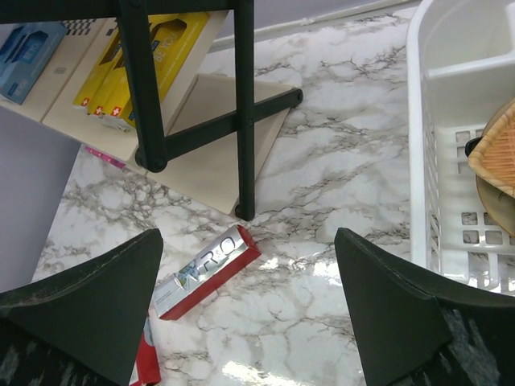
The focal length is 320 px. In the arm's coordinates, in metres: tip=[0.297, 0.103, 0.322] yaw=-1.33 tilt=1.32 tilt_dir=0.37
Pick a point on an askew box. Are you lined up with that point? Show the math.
Askew box: at (233, 251)
Going straight down, the gripper lands at: (365, 297)
Offset right in the picture ≈ -0.169 m
Offset up in the picture ≈ 0.070 m
Picture right, in the arm's axes = (cos(yaw), sin(yaw)) = (cos(-1.33), sin(-1.33)) = (0.238, -0.971)
Picture up, in the arm's axes = (-sin(yaw), cos(yaw)) = (0.971, 0.238)
Move = offset right × picture right + offset up × picture up = -0.169 × (0.238, -0.971) + 0.070 × (0.971, 0.238) = (0.028, 0.181) m
Goal = tip + move = (0.297, 0.103) + (0.028, 0.181) = (0.325, 0.284) m
Length of the move = √(0.028² + 0.181²) = 0.183 m
Lined up (within 0.02 m)? 0.183 ≥ 0.02, so no
